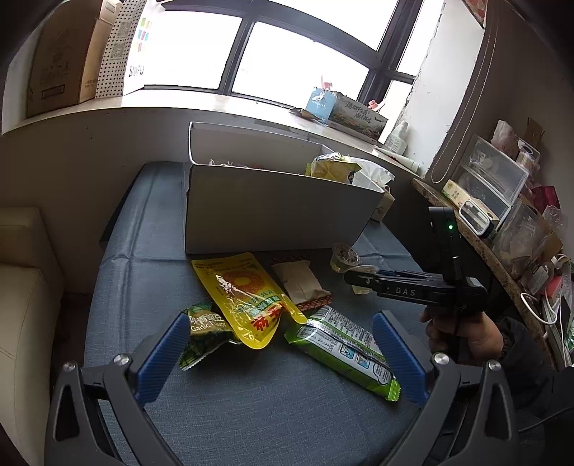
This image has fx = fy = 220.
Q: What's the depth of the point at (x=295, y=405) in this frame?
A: Approximately 16.6 cm.
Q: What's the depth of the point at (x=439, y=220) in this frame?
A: Approximately 18.4 cm.
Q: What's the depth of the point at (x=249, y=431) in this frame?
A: Approximately 13.6 cm.
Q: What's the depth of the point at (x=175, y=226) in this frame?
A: Approximately 28.9 cm.
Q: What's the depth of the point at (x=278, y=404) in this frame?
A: Approximately 16.3 cm.
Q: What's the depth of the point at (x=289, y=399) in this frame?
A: Approximately 16.9 cm.
